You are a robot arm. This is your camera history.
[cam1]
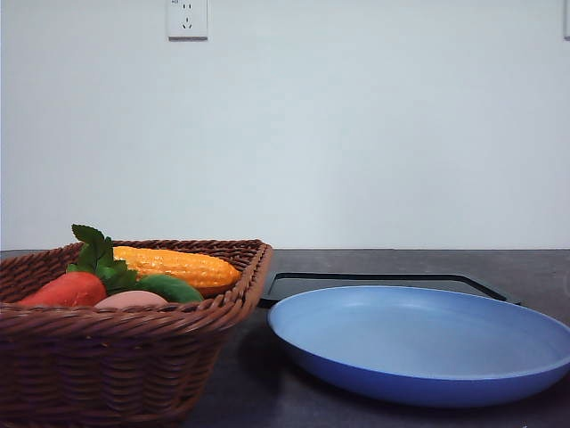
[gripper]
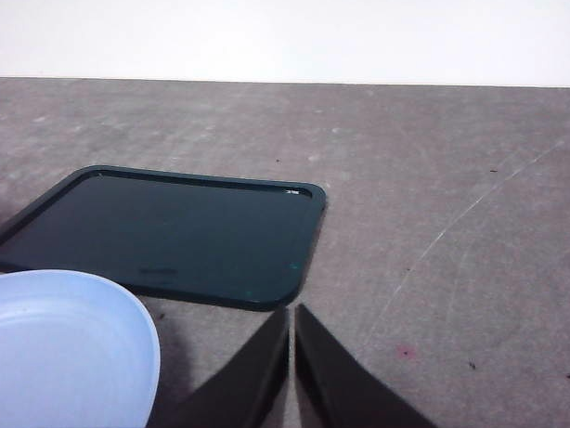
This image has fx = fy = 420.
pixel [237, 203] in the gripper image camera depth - 38.9 cm
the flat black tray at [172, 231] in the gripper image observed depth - 35.5 cm
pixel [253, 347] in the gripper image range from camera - 9.4 cm
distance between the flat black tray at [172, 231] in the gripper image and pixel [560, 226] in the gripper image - 32.4 cm
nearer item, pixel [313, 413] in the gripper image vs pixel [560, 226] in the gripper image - pixel [313, 413] in the gripper image
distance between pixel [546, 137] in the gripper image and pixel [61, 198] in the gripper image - 53.5 cm
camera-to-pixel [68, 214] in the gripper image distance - 38.4 cm
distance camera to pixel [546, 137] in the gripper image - 49.4 cm
